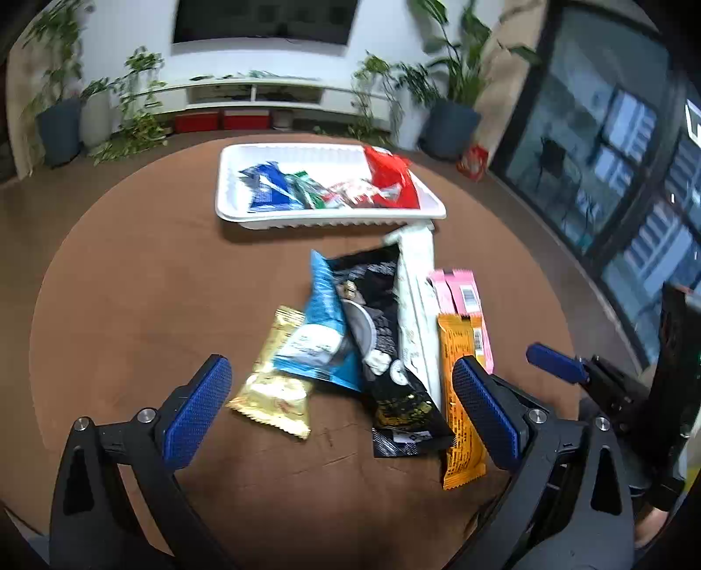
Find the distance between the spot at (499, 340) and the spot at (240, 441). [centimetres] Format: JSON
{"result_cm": 27}
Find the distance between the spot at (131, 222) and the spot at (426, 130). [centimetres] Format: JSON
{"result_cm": 283}
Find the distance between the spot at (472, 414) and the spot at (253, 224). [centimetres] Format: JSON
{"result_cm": 27}
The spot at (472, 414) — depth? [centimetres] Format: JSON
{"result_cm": 8}
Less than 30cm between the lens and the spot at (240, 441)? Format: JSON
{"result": true}
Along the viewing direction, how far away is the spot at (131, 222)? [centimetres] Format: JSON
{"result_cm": 25}
